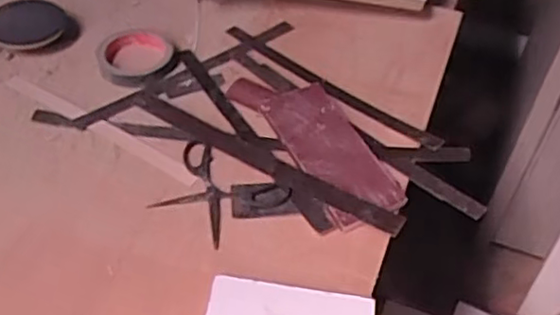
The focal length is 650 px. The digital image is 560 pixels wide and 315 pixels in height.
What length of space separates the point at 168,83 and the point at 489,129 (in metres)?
1.307

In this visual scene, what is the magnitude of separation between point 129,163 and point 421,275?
117.3 centimetres

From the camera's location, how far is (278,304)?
56.9 centimetres

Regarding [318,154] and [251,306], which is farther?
[318,154]

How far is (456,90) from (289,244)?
3.840 feet

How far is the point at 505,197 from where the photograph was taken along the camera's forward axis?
153.6cm

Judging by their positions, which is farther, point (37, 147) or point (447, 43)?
point (447, 43)

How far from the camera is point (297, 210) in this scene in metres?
0.652

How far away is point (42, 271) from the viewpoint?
0.595 meters

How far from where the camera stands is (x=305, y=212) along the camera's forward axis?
0.653m

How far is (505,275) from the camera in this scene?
163.6 cm

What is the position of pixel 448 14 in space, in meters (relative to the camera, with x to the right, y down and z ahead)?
(0.233, -0.197, 0.895)

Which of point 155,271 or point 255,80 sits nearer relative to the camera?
point 155,271

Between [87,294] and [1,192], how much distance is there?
0.158 meters

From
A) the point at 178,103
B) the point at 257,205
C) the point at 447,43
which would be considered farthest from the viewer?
the point at 447,43

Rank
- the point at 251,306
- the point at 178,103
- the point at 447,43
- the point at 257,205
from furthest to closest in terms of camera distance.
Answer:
the point at 447,43 > the point at 178,103 > the point at 257,205 > the point at 251,306

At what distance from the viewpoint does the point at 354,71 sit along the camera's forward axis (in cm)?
84.6

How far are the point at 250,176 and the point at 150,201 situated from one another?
106 mm

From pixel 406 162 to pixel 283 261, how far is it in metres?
0.188

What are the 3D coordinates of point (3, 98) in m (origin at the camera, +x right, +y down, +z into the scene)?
(-0.318, -0.067, 0.740)

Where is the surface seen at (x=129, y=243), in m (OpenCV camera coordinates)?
(-0.147, 0.084, 0.627)

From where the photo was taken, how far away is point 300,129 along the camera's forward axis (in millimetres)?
707

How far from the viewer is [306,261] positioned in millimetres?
615
